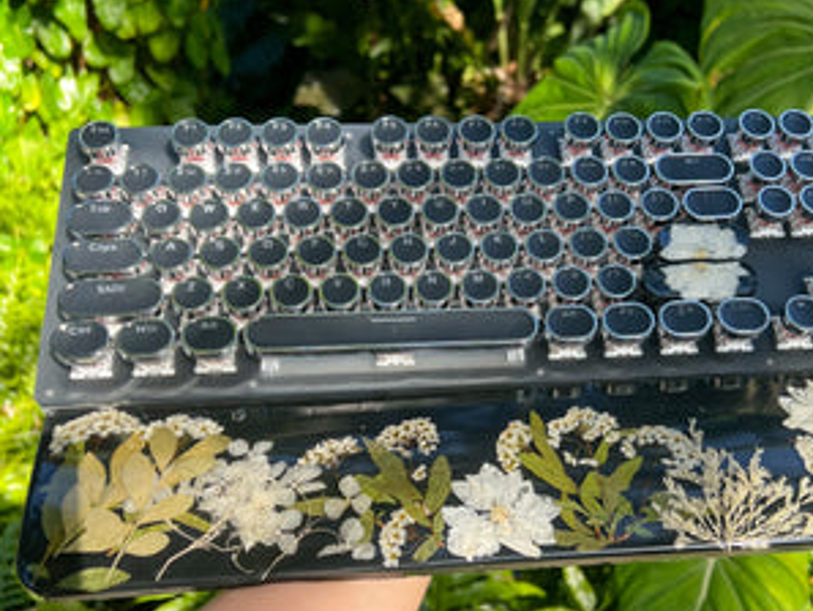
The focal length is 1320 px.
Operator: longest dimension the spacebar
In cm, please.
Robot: 11.6 cm.
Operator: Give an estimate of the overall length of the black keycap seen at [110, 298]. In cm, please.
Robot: 4.1 cm.
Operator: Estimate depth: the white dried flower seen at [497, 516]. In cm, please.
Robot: 49.7 cm.
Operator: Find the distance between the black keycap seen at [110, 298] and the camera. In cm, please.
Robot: 53.0 cm.
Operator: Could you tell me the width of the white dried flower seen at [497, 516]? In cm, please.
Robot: 4.1 cm.
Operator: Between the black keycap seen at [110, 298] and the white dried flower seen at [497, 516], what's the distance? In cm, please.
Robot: 18.0 cm.
